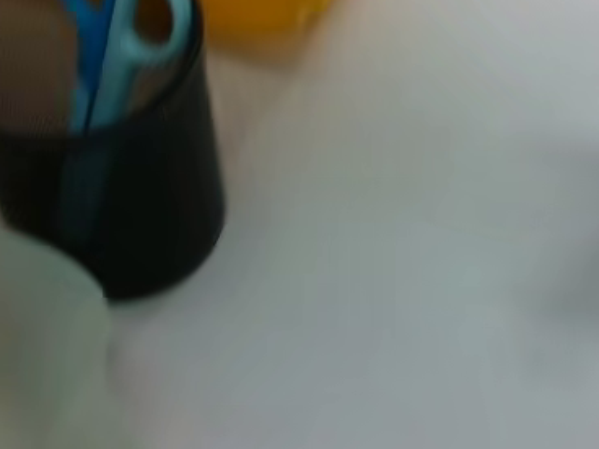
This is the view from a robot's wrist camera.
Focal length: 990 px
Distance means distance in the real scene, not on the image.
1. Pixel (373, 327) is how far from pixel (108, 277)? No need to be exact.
4 inches.
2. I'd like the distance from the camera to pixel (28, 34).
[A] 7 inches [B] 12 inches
B
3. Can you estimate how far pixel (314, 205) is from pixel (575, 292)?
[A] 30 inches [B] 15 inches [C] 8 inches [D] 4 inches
D
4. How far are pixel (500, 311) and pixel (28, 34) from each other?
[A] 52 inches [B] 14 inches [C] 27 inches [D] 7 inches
D
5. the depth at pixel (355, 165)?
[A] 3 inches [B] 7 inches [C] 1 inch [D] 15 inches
D
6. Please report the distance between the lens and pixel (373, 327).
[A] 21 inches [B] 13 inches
B
